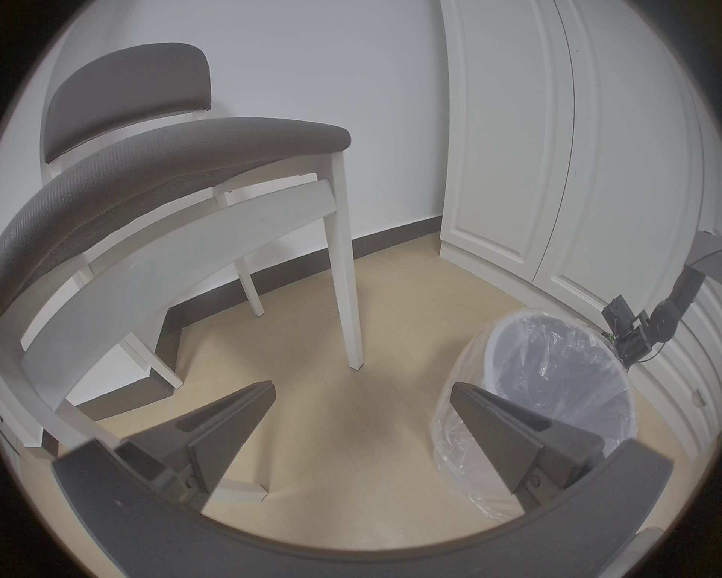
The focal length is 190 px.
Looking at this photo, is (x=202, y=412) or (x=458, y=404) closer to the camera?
(x=202, y=412)

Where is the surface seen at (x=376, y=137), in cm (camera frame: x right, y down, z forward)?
(5.9, -56.5, 60.8)

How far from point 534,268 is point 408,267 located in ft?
1.482

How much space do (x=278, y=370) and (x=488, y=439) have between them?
46.7 cm

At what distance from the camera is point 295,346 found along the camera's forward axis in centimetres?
48.7

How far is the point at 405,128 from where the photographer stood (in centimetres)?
63.8

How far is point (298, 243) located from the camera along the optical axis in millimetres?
670

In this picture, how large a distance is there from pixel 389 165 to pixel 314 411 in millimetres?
848

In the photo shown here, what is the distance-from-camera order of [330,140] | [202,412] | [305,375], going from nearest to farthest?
[202,412]
[330,140]
[305,375]

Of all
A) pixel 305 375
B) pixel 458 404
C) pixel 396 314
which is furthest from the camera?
pixel 396 314

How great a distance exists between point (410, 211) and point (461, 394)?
92.6 centimetres

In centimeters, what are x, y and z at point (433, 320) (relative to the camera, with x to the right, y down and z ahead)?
(20.8, 8.9, 53.7)

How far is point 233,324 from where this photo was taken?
0.556 m

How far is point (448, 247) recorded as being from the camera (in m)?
0.762

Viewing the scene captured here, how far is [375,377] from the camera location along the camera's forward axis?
409 mm

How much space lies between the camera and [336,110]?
49.1 cm

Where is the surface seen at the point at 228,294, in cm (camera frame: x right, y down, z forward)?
(-46.3, 1.8, 60.0)

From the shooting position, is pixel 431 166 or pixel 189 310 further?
pixel 431 166

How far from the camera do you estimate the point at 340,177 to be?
20.3cm

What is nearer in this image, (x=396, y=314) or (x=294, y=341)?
(x=294, y=341)

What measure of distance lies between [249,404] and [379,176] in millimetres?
814

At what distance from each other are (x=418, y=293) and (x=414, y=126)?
0.697 m

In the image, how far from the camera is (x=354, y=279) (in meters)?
0.301
